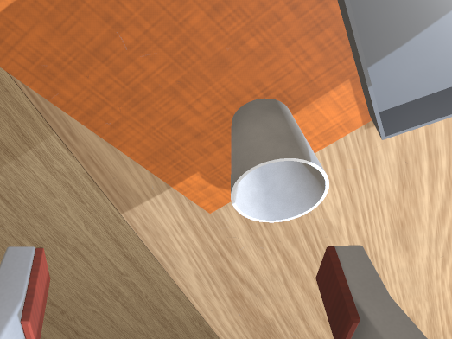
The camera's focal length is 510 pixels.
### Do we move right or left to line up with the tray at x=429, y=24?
Pretty sure it's right.

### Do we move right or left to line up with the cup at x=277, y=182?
Pretty sure it's right.

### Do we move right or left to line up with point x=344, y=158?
Pretty sure it's right.

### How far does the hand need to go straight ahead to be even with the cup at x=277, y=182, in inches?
10.2 inches along the approach axis.

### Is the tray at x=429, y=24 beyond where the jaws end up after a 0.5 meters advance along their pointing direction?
no

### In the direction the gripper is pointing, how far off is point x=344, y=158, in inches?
Close to 12.4 inches.

